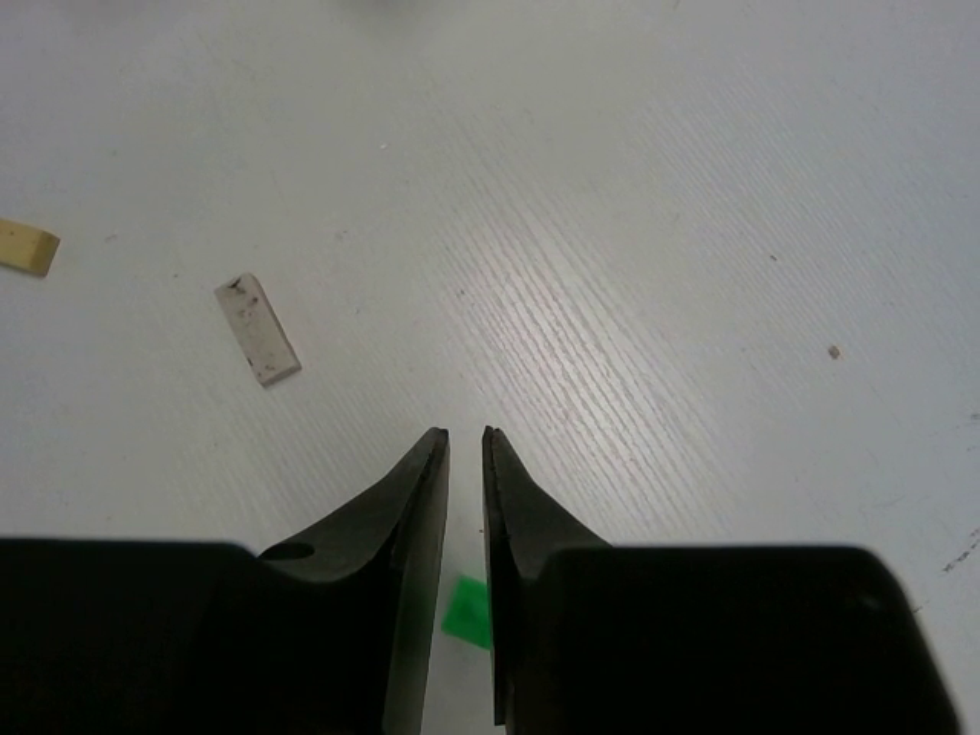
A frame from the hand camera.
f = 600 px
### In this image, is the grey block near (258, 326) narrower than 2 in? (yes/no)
yes

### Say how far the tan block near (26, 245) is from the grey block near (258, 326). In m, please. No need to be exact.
Roughly 0.13 m in a straight line.

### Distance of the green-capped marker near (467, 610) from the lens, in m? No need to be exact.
The green-capped marker near (467, 610) sits about 0.27 m away.

